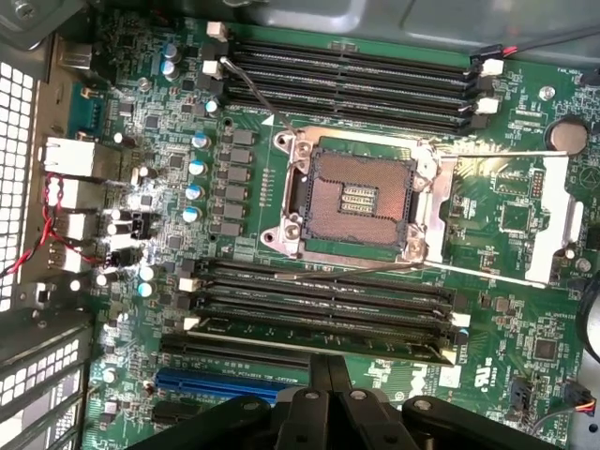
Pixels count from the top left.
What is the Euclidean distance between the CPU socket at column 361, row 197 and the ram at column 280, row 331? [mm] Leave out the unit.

87

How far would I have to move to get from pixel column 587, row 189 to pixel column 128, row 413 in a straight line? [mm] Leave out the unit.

297

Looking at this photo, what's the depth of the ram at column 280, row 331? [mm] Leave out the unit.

198

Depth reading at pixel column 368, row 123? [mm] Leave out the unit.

210

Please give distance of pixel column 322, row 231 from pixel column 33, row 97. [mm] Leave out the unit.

157

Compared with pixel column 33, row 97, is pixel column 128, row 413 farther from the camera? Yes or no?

yes

